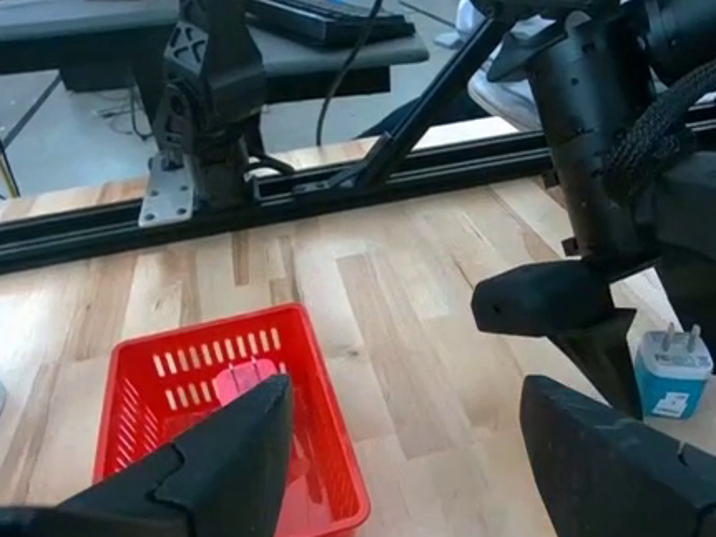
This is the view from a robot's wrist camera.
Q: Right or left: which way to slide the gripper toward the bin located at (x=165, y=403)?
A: left
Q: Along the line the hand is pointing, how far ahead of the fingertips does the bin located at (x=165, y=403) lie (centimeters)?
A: 18.7 cm
